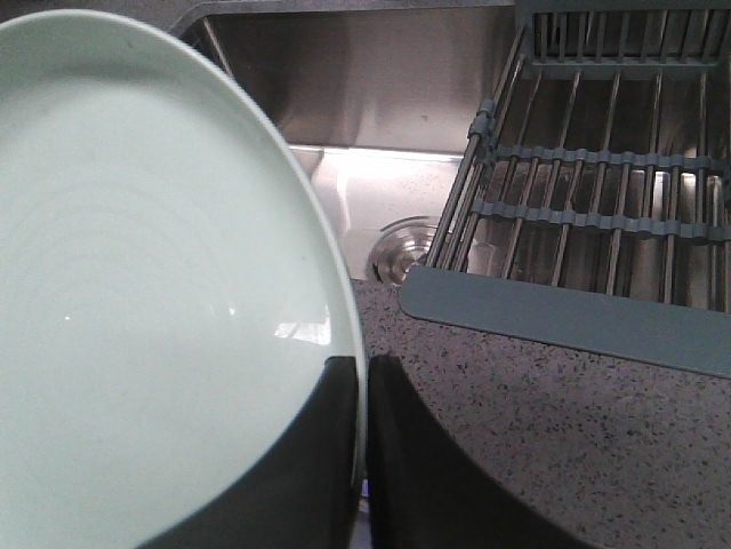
How far apart, point to point, are the plate at (x=150, y=287) and the spot at pixel (x=363, y=331)?

17.2cm.

How far apart, point to point, are the spot at pixel (x=553, y=468) and the spot at pixel (x=120, y=495)?

18.0cm.

How far apart, point to point, are the spot at pixel (x=235, y=92) and the spot at pixel (x=17, y=149)?

8.0cm.

How far apart, point to point, are the spot at pixel (x=610, y=26) and the spot at pixel (x=656, y=150)?

12.7cm.

What depth does the camera see the plate at (x=150, y=287) at?

15.8cm.

Less than 70cm between the lens and the spot at pixel (x=610, y=26)? Write 1 for yes and 0 for no.

1

How far away from the viewer does the spot at pixel (x=363, y=331) sit?

31.6cm.

Estimate how far from the lens the spot at pixel (x=656, y=150) is.

47.5cm.

